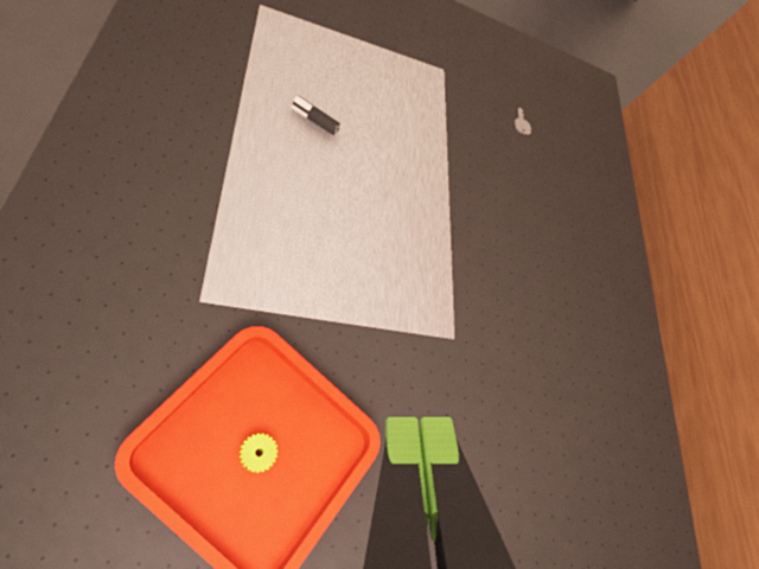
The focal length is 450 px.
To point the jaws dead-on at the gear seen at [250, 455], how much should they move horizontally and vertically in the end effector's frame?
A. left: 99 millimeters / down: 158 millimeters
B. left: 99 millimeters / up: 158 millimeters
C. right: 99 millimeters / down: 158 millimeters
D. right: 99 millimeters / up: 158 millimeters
A. left: 99 millimeters / down: 158 millimeters
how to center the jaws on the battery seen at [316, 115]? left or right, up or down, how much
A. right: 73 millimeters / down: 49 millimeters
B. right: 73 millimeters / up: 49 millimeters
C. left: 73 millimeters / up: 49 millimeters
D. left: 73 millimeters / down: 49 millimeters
C. left: 73 millimeters / up: 49 millimeters
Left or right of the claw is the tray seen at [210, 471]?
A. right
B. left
B. left
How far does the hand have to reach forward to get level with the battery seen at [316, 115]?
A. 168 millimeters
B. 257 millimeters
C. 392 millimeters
C. 392 millimeters
